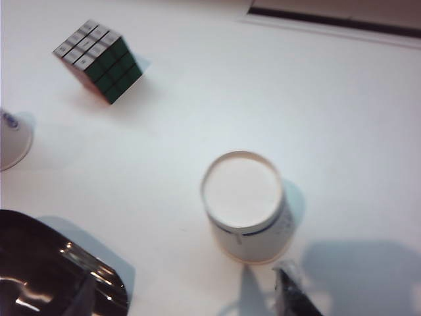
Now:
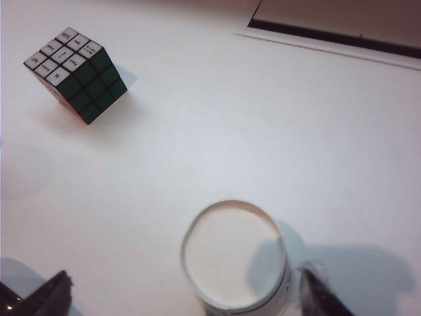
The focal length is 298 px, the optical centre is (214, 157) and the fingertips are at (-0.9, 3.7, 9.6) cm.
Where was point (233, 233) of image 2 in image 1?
[241, 176]
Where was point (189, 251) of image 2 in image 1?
[208, 189]
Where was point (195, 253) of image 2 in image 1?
[213, 191]
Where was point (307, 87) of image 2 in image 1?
[303, 65]
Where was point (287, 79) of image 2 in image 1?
[285, 59]
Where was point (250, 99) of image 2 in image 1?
[252, 77]
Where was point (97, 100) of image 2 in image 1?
[117, 82]
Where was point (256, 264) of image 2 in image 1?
[260, 197]
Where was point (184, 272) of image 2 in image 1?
[204, 204]
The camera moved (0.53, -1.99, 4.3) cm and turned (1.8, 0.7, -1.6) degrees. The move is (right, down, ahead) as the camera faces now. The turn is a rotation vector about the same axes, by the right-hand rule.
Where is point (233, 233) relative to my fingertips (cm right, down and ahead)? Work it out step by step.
Same point in image 1: (241, 176)
Lens distortion: small
Without the rotation = (241, 176) rotated by (-1.8, -0.7, 1.6) degrees = (237, 186)
Shift in y = 186 - 233 = -47 px
Pixels from centre = 186 - 157 = 29 px
Depth = (focal length · move down - pixels from centre · move ahead) / shift = (298 · (-1.99) - 29 · 4.3) / (-47) = (-593.02 - 124.7) / (-47) = -717.72 / (-47) = 15.3 cm
Right of the camera = (x - centre x) · depth / focal length = (233 - 214) · 15.3 / 298 = 1.0 cm
Down from the camera = (y - centre y) · depth / focal length = (233 - 157) · 15.3 / 298 = 3.9 cm
From the fingertips = (right, down, depth) - fingertips = (1.0, 3.9, 15.3) - (-0.9, 3.7, 9.6) = (1.9, 0.2, 5.7) cm
Would closing now pinch that exact spot? no
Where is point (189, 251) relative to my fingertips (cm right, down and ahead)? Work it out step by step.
Same point in image 1: (208, 189)
Lens distortion: small
Without the rotation = (208, 189) rotated by (-1.8, -0.7, 1.6) degrees = (203, 198)
Shift in y = 198 - 251 = -53 px
Pixels from centre = 198 - 157 = 41 px
Depth = (focal length · move down - pixels from centre · move ahead) / shift = (298 · (-1.99) - 41 · 4.3) / (-53) = (-593.02 - 176.3) / (-53) = -769.32 / (-53) = 14.5 cm
Right of the camera = (x - centre x) · depth / focal length = (189 - 214) · 14.5 / 298 = -1.2 cm
Down from the camera = (y - centre y) · depth / focal length = (251 - 157) · 14.5 / 298 = 4.6 cm
From the fingertips = (right, down, depth) - fingertips = (-1.2, 4.6, 14.5) - (-0.9, 3.7, 9.6) = (-0.3, 0.9, 4.9) cm
Would closing now pinch that exact spot? no
